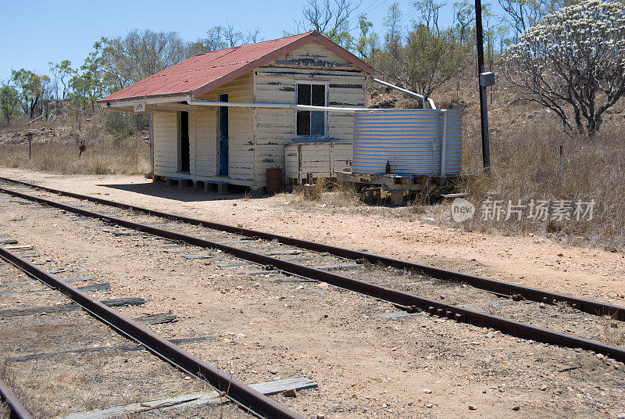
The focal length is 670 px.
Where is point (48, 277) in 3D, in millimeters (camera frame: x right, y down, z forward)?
(-2984, 765, 7617)

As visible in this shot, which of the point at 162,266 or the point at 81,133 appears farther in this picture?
the point at 81,133

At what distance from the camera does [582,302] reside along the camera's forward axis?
6520mm

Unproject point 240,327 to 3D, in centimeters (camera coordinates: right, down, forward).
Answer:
(-65, 106, 605)

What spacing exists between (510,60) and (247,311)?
73.3 ft

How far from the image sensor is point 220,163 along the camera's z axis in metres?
20.2

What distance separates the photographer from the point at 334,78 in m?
19.6

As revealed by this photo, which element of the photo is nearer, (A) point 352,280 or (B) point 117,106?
(A) point 352,280

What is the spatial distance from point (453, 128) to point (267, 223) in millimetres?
5313

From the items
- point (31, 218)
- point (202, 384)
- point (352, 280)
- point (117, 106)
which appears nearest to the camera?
point (202, 384)

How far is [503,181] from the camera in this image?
15016 millimetres

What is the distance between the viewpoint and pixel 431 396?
446 centimetres

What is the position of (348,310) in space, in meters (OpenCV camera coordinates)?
(0.35, 0.99, 6.61)

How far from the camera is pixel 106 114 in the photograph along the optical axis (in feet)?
186

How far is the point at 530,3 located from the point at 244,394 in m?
44.6

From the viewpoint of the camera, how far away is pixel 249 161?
18.6 m

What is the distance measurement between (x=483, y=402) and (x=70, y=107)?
68.5 meters

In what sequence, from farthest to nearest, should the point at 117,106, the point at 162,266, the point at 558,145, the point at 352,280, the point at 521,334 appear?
1. the point at 117,106
2. the point at 558,145
3. the point at 162,266
4. the point at 352,280
5. the point at 521,334

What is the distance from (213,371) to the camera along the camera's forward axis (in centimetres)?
451

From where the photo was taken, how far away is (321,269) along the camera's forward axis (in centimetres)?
845

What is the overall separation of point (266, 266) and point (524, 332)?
379 centimetres

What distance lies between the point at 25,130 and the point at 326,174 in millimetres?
44084

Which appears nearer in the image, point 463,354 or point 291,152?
point 463,354
